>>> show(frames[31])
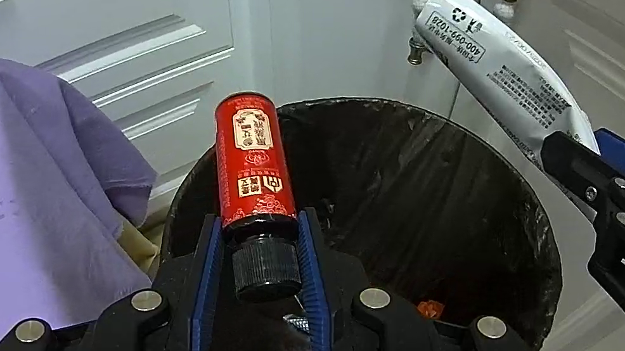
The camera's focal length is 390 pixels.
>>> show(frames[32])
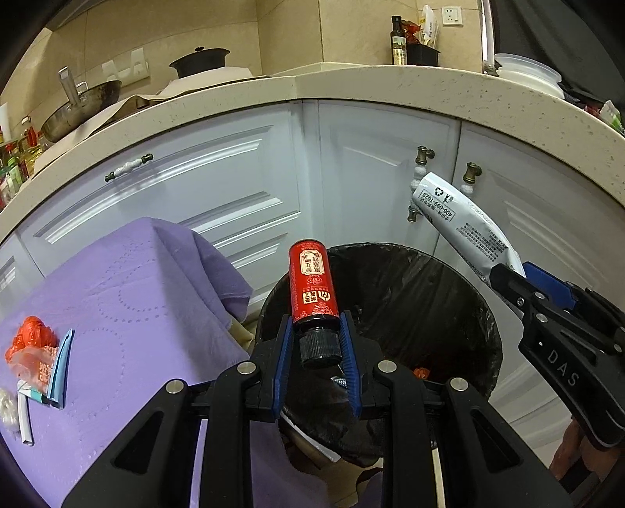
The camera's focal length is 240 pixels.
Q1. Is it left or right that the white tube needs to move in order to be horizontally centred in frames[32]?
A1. Left.

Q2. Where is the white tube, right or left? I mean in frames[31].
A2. Right.

